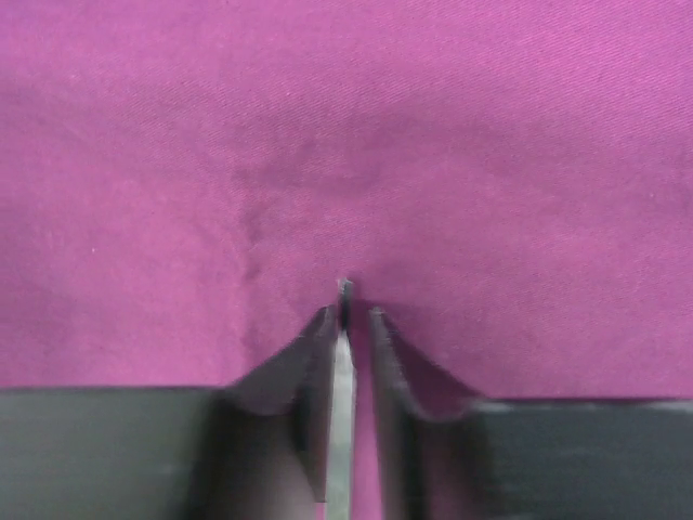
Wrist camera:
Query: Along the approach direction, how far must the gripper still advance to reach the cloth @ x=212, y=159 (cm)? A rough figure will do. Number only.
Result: 4
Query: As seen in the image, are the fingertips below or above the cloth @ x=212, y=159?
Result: below
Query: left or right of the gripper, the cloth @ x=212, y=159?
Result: left
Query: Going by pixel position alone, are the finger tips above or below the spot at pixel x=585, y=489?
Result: above
